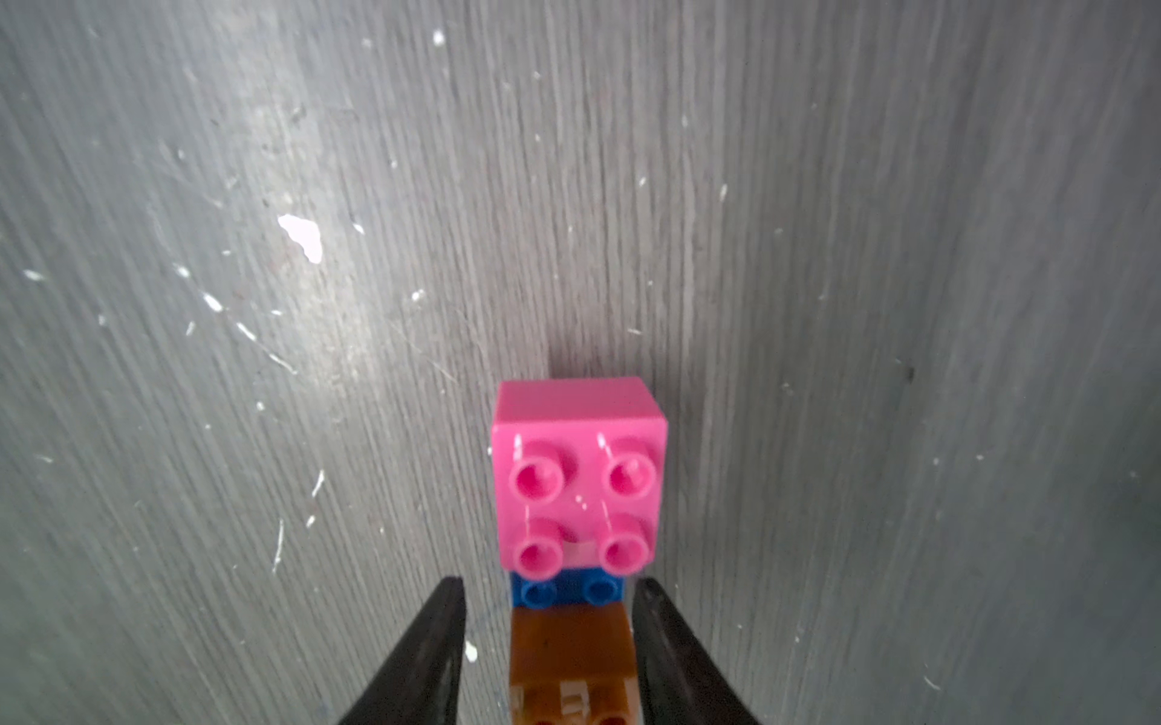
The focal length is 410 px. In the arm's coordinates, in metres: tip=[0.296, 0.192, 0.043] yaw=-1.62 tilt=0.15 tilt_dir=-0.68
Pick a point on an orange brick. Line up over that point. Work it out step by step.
Orange brick: at (569, 658)
Where the gripper would land: (566, 591)
Error right in the picture ≈ -0.001 m
Error up in the picture ≈ -0.008 m
Picture right, in the arm's axes = (cos(yaw), sin(yaw)) = (cos(-1.62), sin(-1.62)) = (-0.049, -0.999)
Picture up, in the arm's axes = (-sin(yaw), cos(yaw)) = (0.999, -0.049)
Move = error right · picture right + error up · picture up = -0.001 · (-0.049, -0.999) + (-0.008) · (0.999, -0.049) = (-0.008, 0.001) m
Target = tip + move = (0.296, 0.192) + (-0.008, 0.001) = (0.288, 0.193) m
Distance to move = √((-0.008)² + 0.001²) = 0.008 m
Lined up before moving (within 0.02 m)? 0.008 < 0.02, so yes
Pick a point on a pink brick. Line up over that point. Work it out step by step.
Pink brick: at (578, 477)
Where the gripper would land: (566, 591)
Error right in the picture ≈ 0.000 m
Error up in the picture ≈ 0.037 m
Picture right, in the arm's axes = (cos(yaw), sin(yaw)) = (cos(-1.62), sin(-1.62)) = (-0.049, -0.999)
Picture up, in the arm's axes = (-sin(yaw), cos(yaw)) = (0.999, -0.049)
Move = error right · picture right + error up · picture up = 0.000 · (-0.049, -0.999) + 0.037 · (0.999, -0.049) = (0.037, -0.002) m
Target = tip + move = (0.296, 0.192) + (0.037, -0.002) = (0.333, 0.190) m
Distance to move = √(0.037² + (-0.002)²) = 0.037 m
Lined up before moving (within 0.02 m)? 0.037 ≥ 0.02, so no
